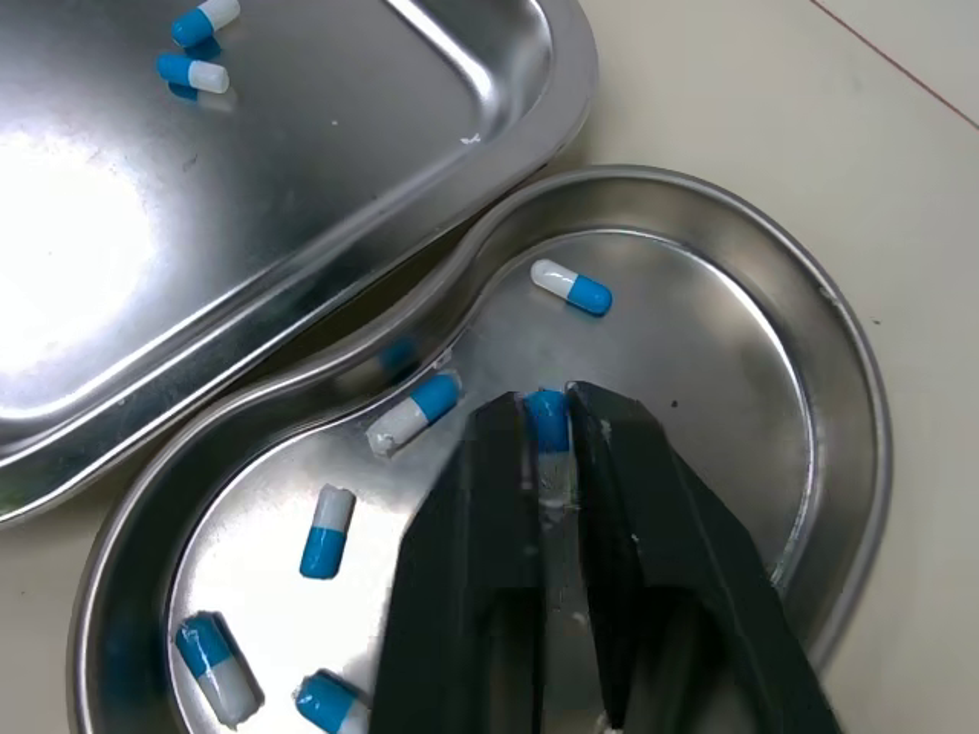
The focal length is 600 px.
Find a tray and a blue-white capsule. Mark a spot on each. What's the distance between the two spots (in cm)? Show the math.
Tray: at (728, 332), depth: about 15.0 cm
Blue-white capsule: at (583, 291), depth: about 15.0 cm
Offset across the image: about 3.8 cm
Depth offset = 15.0 - 15.0 = 0.0 cm
Total distance = sqrt(offset across the image^2 + depth offset^2) = sqrt(3.8^2 + 0.0^2) = 3.8 cm
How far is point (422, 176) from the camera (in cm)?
16.4
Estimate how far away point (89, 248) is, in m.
0.149
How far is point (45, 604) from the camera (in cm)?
11.8
